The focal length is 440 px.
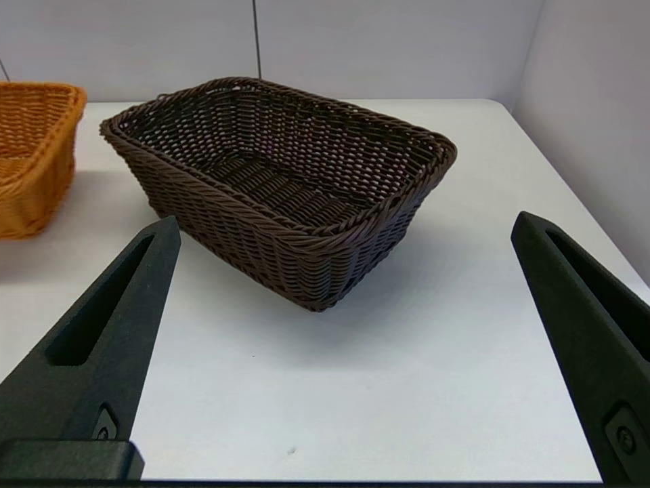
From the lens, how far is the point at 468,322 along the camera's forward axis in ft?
1.15

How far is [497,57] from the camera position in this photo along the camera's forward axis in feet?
2.17

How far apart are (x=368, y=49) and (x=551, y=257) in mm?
622

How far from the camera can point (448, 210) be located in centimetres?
46.8

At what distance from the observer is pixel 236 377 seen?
31.1 centimetres

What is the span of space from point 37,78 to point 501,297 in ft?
2.48

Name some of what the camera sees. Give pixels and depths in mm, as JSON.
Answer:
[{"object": "dark basket", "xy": [290, 175], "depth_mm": 509}]

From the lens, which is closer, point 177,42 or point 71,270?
point 71,270

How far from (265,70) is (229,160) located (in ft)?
0.72

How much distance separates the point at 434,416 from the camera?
288 mm

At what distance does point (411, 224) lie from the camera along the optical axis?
1.474 ft

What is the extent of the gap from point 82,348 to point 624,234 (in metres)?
0.52

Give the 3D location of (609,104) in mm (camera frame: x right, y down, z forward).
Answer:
(306, -151, 484)

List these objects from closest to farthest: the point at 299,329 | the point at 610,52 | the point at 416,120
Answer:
1. the point at 299,329
2. the point at 610,52
3. the point at 416,120

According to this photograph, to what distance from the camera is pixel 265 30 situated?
25.05 inches

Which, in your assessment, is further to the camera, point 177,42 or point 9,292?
point 177,42

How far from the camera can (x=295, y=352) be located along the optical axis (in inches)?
12.90

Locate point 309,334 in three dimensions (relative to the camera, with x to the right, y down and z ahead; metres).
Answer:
(-0.013, 0.070, 0.341)
